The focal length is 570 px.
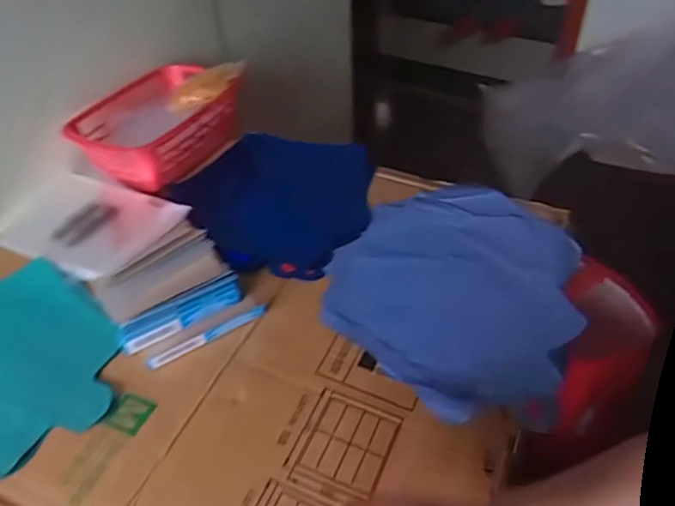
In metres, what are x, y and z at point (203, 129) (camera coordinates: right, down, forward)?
(-0.173, -0.160, 0.739)

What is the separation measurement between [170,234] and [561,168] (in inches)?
78.74

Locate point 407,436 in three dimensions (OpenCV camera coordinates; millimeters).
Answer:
(58, 152, 474)

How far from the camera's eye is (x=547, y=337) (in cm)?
55.2

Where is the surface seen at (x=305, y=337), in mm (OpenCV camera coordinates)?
(-31, 82, 554)

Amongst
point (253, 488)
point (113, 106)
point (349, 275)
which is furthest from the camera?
point (113, 106)

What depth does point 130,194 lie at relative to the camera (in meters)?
0.693

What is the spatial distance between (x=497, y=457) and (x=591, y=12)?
2327 millimetres

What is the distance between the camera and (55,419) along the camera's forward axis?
1.586 feet

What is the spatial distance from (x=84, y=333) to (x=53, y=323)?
3.8 centimetres

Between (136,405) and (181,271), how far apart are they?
15.9 centimetres

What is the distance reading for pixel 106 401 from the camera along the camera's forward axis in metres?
0.496

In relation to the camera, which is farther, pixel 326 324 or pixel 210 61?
pixel 210 61

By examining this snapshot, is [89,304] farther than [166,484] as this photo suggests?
Yes

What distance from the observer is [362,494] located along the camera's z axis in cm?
43.9

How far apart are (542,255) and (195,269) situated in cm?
37.8

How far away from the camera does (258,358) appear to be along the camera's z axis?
1.749 feet

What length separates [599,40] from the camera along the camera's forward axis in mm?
2372

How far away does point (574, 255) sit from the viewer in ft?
2.091

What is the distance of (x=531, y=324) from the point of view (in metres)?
0.561

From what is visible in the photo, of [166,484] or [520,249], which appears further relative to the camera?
[520,249]

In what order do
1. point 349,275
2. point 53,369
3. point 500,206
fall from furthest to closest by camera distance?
point 500,206 > point 349,275 > point 53,369

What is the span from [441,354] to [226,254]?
0.808ft
